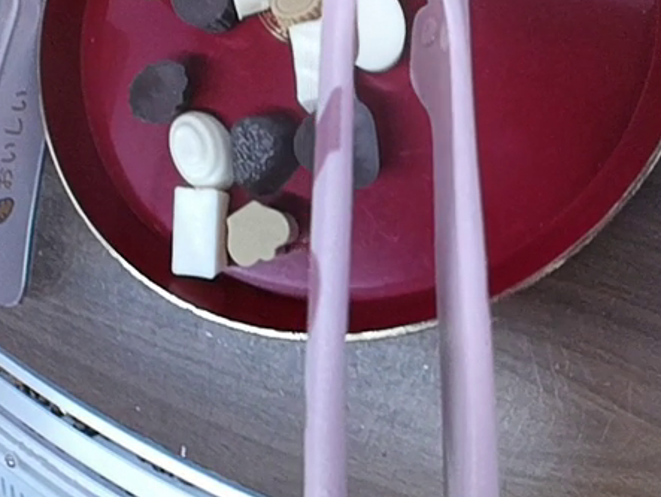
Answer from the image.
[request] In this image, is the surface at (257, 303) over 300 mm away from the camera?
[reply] no
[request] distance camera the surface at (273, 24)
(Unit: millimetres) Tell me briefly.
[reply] Estimated at 205 mm.
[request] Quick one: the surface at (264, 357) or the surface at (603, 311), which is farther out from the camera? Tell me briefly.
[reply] The surface at (264, 357) is the farther one.
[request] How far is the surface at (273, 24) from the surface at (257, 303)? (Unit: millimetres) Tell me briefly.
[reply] It comes to 119 mm.
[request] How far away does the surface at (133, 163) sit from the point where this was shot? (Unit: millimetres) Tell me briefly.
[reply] Roughly 233 mm.
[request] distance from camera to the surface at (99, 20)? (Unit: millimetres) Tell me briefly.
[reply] Depth: 235 mm.
